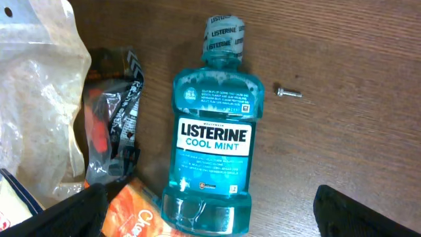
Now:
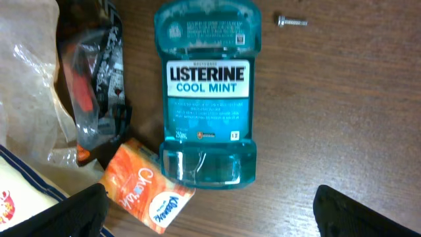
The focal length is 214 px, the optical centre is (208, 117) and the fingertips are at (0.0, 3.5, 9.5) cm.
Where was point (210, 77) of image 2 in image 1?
[217, 136]
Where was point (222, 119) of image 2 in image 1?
[223, 173]
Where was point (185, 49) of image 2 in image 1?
[198, 110]
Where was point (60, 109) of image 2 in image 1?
[74, 145]
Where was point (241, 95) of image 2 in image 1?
[242, 154]
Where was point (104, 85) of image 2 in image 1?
[118, 128]
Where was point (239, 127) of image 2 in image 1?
[237, 182]
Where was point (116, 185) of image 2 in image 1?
[115, 225]
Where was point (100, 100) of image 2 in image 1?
[112, 141]
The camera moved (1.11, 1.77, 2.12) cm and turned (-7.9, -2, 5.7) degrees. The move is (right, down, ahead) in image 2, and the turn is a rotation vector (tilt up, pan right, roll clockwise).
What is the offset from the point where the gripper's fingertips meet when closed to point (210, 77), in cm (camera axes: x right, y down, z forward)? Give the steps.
Match in image 1: (217, 136)
Lens distortion: small
Corrected for the turn = (217, 136) rotated by (7.9, 2, -5.7) degrees = (225, 105)
Shift in y = 105 - 77 = 28 px
Pixels from centre = 105 - 117 = -12 px
Depth = (focal length * move down - pixels from centre * move ahead) / shift = (214 * 1.77 - (-12) * 2.12) / 28 = (378.78 - (-25.44)) / 28 = 404.22 / 28 = 14.4 cm
Right of the camera = (x - centre x) * depth / focal length = (210 - 208) * 14.4 / 214 = 0.1 cm
Down from the camera = (y - centre y) * depth / focal length = (77 - 117) * 14.4 / 214 = -2.7 cm
From the fingertips = (right, down, depth) - fingertips = (0.1, -2.7, 14.4) - (0.0, 3.5, 9.5) = (0.1, -6.2, 4.9) cm
Between the fingers? no
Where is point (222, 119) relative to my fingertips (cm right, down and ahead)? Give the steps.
Match in image 1: (223, 173)
Lens distortion: small
Corrected for the turn = (223, 173) rotated by (7.9, 2, -5.7) degrees = (234, 140)
Shift in y = 140 - 119 = 21 px
Pixels from centre = 140 - 117 = 23 px
Depth = (focal length * move down - pixels from centre * move ahead) / shift = (214 * 1.77 - 23 * 2.12) / 21 = (378.78 - 48.76) / 21 = 330.02 / 21 = 15.7 cm
Right of the camera = (x - centre x) * depth / focal length = (222 - 208) * 15.7 / 214 = 1.0 cm
Down from the camera = (y - centre y) * depth / focal length = (119 - 117) * 15.7 / 214 = 0.1 cm
From the fingertips = (right, down, depth) - fingertips = (1.0, 0.1, 15.7) - (0.0, 3.5, 9.5) = (1.0, -3.4, 6.2) cm
Between the fingers? no
